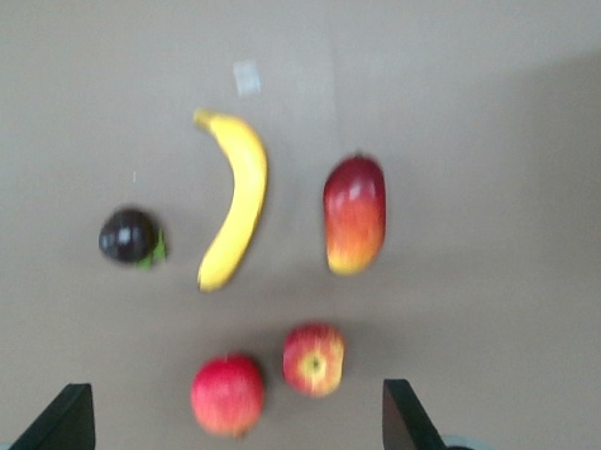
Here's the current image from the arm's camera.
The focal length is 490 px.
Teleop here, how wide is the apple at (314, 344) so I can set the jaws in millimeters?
Approximately 57 mm.
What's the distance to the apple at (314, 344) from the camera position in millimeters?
Approximately 480 mm.
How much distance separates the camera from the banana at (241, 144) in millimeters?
Approximately 503 mm.
